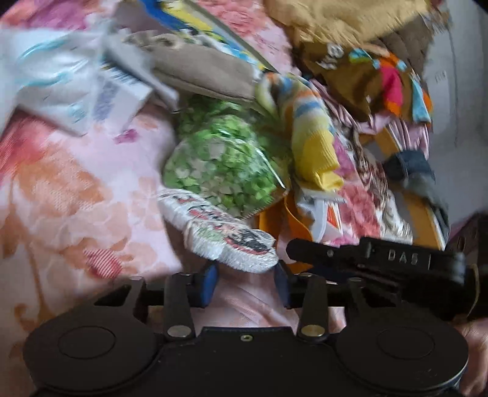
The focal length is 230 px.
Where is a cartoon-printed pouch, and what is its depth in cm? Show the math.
Position in the image: (218, 235)
Edges: (158, 203), (273, 267)
Size in the image = √((273 - 158)² + (267 - 203)²) = 132 px
Real size ≈ 8.4 cm
Depth = focal length × real size / size in the image = 230 × 8.4 / 132 = 14.6 cm
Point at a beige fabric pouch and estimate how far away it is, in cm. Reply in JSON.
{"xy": [201, 76], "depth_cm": 15.6}
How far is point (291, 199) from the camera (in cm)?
21.2
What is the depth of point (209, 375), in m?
0.043
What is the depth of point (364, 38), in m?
0.560
